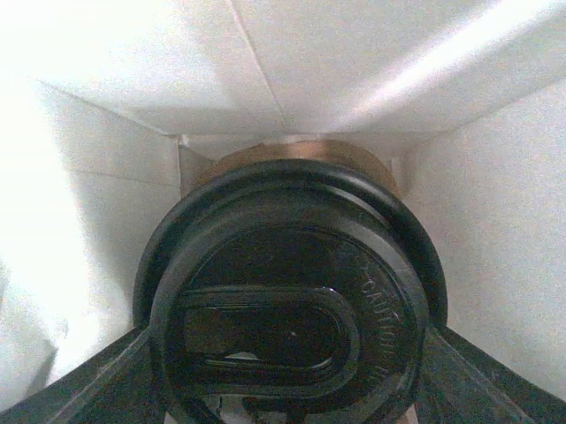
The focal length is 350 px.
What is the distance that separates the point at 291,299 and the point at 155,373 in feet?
0.128

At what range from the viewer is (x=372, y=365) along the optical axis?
85 millimetres

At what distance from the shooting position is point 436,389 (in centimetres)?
8.4

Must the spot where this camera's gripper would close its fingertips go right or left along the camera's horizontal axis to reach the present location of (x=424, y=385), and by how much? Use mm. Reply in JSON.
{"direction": "right", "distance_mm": 36}

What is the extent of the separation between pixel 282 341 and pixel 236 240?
2.8 centimetres

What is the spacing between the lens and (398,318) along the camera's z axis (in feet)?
0.271

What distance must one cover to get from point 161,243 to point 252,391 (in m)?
0.044

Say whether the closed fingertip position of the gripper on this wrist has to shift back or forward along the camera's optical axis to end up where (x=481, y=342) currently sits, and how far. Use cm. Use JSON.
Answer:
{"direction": "forward", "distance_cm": 4.5}

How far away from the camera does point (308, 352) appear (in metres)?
0.085

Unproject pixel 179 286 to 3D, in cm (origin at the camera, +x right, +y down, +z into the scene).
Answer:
(-2.3, 1.7, 8.0)

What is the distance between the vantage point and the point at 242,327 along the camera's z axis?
85 mm

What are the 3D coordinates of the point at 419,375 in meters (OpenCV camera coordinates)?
(0.035, 0.040, 0.085)

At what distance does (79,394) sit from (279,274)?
0.045m

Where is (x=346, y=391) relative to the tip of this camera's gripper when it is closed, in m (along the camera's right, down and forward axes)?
(0.014, 0.011, -0.010)

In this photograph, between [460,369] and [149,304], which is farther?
[149,304]

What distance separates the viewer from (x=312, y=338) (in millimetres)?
85

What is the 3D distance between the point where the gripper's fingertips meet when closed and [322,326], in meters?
0.015

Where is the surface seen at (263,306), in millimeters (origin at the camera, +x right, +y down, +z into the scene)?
(-4, 22, 82)

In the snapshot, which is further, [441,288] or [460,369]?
[441,288]

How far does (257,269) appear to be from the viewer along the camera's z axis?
0.082 meters

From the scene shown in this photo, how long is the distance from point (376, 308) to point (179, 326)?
0.048 meters

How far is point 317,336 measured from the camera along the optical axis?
8.5 cm

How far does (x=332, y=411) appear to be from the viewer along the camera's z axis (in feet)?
0.288

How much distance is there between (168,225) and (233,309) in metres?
0.027
